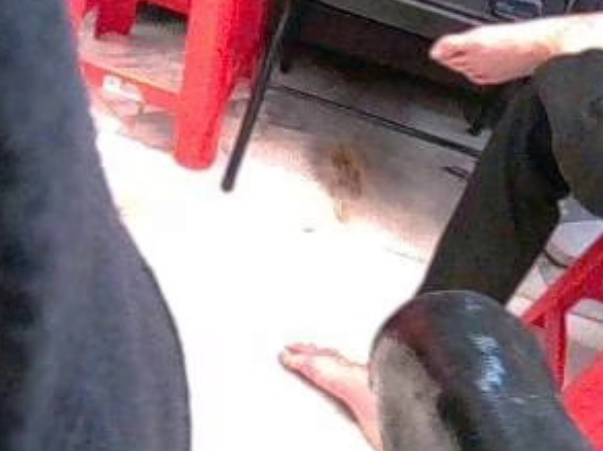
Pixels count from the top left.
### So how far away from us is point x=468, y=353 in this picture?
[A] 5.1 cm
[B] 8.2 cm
B

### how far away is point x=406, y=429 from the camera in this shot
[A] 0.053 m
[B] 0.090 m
B

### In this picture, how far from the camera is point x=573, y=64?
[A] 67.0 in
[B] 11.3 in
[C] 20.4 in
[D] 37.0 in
D

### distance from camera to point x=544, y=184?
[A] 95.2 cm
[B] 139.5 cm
A

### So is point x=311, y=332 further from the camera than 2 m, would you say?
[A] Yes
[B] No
B

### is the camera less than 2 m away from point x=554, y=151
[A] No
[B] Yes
B

